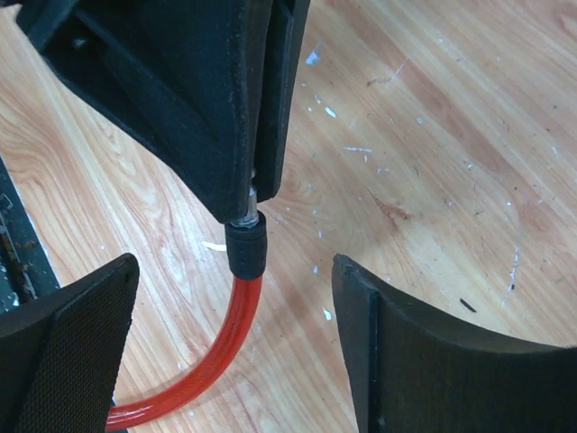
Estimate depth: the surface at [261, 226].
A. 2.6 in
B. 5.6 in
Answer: B.
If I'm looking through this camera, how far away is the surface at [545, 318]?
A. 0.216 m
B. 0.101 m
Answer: A.
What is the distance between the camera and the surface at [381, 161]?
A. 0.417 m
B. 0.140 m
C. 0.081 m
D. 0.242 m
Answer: D.
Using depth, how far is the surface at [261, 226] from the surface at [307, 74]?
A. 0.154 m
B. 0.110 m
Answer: A.
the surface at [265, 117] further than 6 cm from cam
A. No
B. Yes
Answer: B.
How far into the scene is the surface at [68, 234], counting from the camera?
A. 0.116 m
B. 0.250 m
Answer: B.
